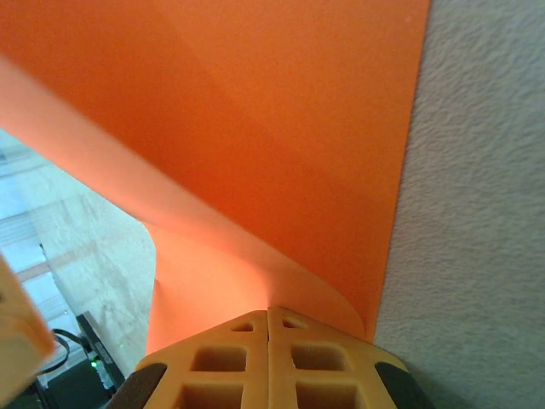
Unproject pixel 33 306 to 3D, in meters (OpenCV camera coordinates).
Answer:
(-0.061, 0.027, 0.086)

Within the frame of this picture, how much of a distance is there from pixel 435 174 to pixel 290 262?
3.9cm

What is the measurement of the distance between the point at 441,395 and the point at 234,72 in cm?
7.1

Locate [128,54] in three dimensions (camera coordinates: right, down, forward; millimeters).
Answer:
(-36, -38, 85)

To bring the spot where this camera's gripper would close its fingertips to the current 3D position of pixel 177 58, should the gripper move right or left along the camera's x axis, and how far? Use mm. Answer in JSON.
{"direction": "left", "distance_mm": 22}

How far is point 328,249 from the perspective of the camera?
66 millimetres

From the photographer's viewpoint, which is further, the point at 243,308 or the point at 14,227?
the point at 14,227

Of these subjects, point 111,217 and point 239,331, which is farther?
point 111,217

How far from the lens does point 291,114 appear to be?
60 mm

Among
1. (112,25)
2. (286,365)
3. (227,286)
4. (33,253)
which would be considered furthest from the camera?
(33,253)

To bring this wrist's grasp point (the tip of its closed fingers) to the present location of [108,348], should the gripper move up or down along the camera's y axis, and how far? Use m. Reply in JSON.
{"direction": "down", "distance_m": 0.153}

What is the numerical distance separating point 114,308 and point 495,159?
0.30 meters

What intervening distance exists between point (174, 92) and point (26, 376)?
3.05 inches

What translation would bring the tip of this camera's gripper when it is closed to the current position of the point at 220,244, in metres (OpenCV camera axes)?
(-0.015, -0.022, 0.002)

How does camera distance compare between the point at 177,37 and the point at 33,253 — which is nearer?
the point at 177,37

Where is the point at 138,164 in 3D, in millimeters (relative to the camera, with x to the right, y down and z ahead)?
(-40, -12, 101)

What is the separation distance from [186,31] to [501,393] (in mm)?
86

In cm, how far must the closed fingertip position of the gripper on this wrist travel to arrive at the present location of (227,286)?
2.0

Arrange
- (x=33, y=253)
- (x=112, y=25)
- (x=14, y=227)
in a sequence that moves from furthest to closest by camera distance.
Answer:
1. (x=33, y=253)
2. (x=14, y=227)
3. (x=112, y=25)

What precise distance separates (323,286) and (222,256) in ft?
0.12

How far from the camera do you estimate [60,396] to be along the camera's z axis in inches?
15.52

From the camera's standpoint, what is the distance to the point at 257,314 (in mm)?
85

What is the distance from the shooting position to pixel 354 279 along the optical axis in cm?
6.4

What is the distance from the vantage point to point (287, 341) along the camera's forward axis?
0.07m

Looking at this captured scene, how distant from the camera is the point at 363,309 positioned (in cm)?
6.6

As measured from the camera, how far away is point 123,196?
0.12 m

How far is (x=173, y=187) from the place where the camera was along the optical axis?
96mm
